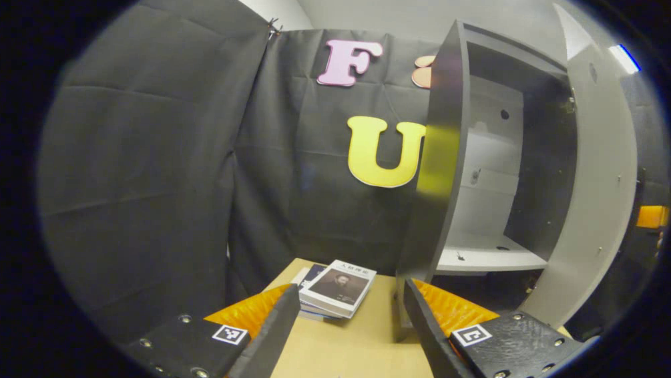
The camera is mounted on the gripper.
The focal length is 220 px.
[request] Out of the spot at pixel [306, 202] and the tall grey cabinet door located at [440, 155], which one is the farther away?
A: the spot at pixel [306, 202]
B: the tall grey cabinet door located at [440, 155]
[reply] A
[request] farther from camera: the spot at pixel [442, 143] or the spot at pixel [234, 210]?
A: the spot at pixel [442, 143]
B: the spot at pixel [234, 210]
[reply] B
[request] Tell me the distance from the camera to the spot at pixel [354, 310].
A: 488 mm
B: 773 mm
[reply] A
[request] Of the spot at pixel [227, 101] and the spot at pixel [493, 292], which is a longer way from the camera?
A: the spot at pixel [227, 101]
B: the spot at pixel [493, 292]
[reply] A
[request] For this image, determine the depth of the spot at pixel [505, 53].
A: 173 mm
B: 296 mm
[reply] B
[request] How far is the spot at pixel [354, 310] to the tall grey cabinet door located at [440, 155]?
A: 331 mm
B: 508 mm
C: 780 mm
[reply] B
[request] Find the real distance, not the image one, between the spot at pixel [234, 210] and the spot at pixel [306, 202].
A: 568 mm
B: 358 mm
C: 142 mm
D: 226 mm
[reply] B
